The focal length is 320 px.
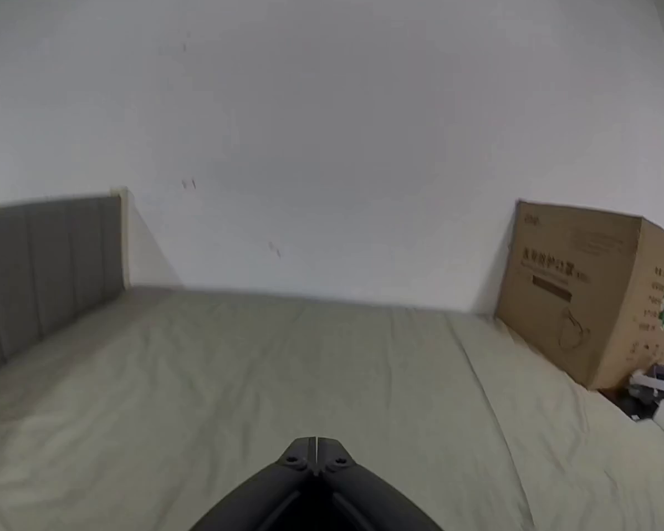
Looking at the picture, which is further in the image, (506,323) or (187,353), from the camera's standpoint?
(506,323)

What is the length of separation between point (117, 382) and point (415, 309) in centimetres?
99.5

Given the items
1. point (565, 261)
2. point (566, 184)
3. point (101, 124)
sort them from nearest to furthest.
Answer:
point (565, 261) → point (101, 124) → point (566, 184)

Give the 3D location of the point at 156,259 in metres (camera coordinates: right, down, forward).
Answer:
(-0.674, -0.039, 1.092)

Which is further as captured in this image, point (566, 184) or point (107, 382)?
point (566, 184)

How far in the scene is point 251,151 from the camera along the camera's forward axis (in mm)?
1044

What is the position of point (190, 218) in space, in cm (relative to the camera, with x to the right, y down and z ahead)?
(-51.2, -18.1, 107.5)

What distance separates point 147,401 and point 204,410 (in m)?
0.11

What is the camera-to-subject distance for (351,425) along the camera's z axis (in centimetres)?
47.1

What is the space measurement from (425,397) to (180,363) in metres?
0.51

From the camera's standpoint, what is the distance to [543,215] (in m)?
0.98

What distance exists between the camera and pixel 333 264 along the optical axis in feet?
3.77

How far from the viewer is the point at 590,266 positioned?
73.4cm

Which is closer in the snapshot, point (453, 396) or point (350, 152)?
point (453, 396)

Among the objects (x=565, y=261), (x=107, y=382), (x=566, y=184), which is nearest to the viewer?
(x=107, y=382)

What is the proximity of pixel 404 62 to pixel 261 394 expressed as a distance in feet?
3.83

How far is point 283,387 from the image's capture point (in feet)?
1.84

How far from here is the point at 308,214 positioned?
43.52 inches

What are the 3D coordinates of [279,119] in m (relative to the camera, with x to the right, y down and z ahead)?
(-0.179, -0.515, 1.027)

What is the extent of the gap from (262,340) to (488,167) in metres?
1.03

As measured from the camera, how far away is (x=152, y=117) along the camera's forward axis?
0.98 meters

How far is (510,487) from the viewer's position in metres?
0.34

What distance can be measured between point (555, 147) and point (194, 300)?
155.5 cm
